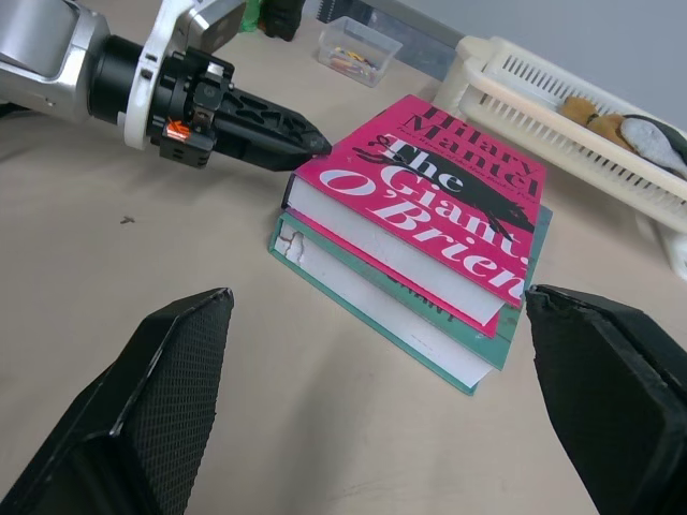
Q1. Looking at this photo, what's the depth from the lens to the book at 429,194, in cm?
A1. 29.5

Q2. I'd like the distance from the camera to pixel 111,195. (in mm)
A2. 279

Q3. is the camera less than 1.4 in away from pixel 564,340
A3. Nope.

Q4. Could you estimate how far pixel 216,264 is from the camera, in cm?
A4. 27.1

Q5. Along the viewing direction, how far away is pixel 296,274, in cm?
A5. 29.0

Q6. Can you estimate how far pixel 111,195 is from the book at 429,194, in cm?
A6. 21.6

